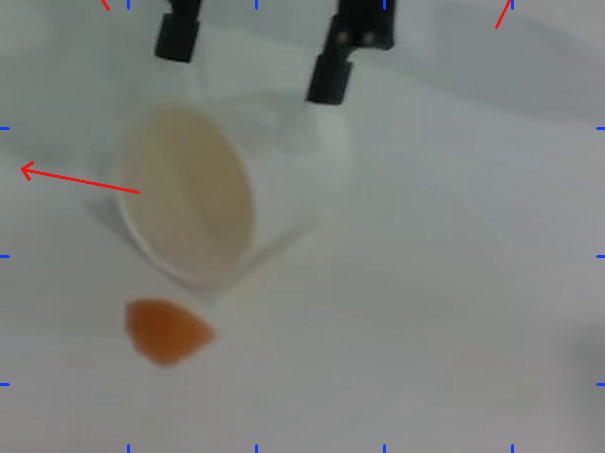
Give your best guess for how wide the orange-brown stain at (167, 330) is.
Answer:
3.2cm
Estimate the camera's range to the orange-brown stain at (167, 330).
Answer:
42.0cm
